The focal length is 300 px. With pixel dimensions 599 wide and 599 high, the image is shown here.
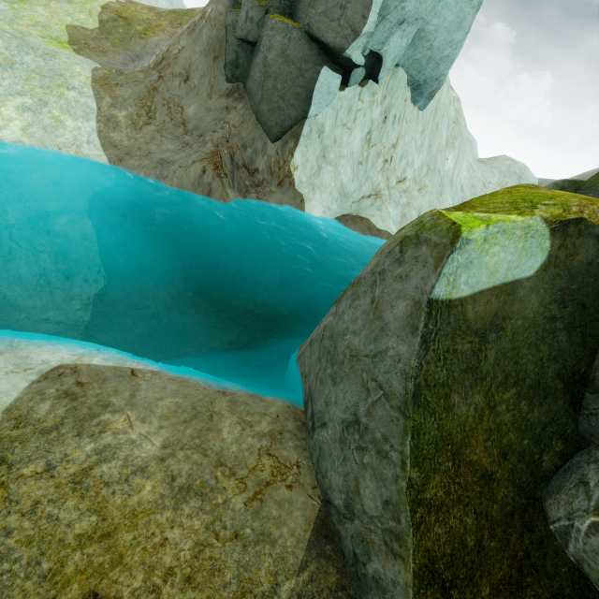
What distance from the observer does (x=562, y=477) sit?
3.92m

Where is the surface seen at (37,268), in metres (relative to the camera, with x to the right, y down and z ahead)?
(-11.13, -1.33, 12.74)

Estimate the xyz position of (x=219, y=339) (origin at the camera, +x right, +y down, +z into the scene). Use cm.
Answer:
(-395, 196, 1479)

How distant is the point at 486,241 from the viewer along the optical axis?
420 centimetres

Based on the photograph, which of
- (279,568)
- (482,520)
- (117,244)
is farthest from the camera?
(117,244)

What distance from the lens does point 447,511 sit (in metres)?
4.04

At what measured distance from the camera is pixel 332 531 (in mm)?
5000

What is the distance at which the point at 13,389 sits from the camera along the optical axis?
17.1 ft

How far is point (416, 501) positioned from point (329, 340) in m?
3.05

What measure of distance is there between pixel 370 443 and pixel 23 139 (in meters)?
18.9

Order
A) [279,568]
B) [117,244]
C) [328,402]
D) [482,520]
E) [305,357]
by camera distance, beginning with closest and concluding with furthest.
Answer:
[482,520], [279,568], [328,402], [305,357], [117,244]

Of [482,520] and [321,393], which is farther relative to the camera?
[321,393]

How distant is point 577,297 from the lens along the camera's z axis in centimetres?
417

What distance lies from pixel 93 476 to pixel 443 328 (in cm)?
568

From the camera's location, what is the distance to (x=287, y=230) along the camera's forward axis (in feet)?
59.1

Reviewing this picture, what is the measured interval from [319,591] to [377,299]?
4431 millimetres

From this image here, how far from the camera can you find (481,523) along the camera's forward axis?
13.2 ft

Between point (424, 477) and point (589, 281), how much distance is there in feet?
11.6

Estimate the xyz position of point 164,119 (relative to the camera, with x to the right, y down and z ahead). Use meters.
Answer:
(-7.51, -10.01, 16.64)

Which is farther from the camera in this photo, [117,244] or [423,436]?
[117,244]

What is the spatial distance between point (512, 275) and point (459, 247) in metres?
0.88

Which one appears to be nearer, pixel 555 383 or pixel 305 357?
pixel 555 383

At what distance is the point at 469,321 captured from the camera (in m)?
4.24
